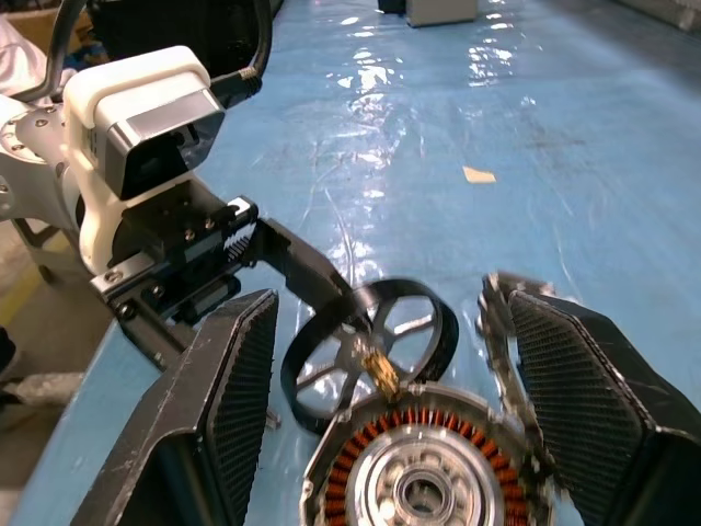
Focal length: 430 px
Distance of point (532,63) from camera < 10 inches?
(1) No (2) Yes

1

Distance of point (497,225) from camera < 8 inches?
(1) Yes (2) No

2

Distance of point (640,494) from camera < 1 inch?
(1) Yes (2) No

2

Distance of point (593,400) from camera < 5 inches?
(1) Yes (2) No

1

